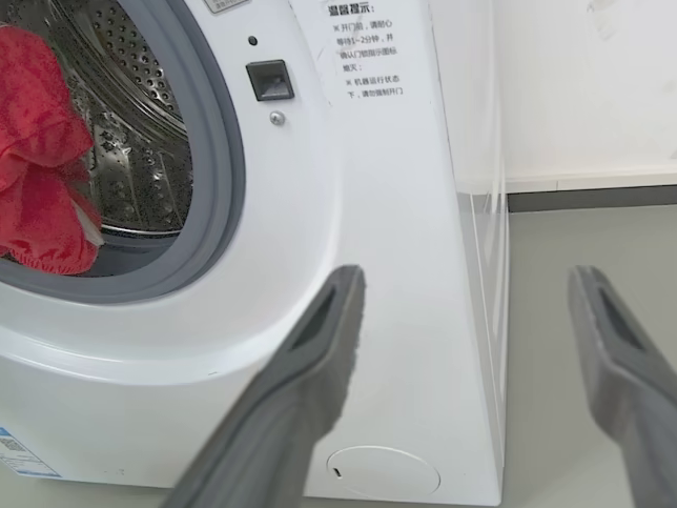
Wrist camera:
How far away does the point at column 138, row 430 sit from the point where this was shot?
about 0.578 m

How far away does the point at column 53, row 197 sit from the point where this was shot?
about 0.407 m

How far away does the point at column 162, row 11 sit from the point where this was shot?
about 0.303 m

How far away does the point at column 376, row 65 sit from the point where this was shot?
about 0.265 m

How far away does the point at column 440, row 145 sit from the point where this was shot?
about 0.282 m

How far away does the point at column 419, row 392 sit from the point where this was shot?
about 0.424 m

